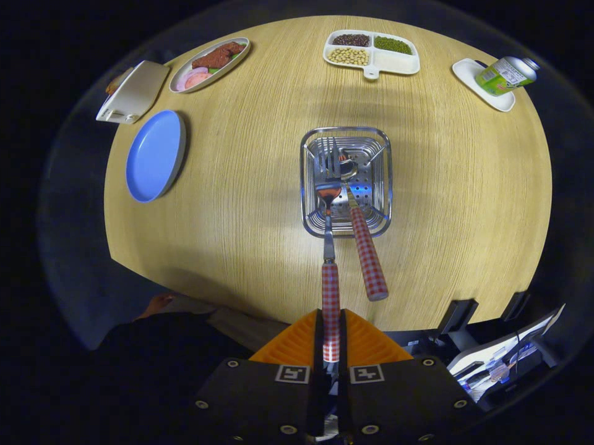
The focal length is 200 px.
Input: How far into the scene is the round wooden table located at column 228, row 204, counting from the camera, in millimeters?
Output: 308 millimeters.
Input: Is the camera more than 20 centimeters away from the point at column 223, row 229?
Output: Yes.
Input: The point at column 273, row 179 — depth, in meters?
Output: 0.280 meters.
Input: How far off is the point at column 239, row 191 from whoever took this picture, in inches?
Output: 11.8 inches.
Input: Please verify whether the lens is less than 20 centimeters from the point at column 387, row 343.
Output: Yes.
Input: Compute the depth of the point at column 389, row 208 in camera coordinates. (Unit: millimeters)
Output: 244 millimeters.
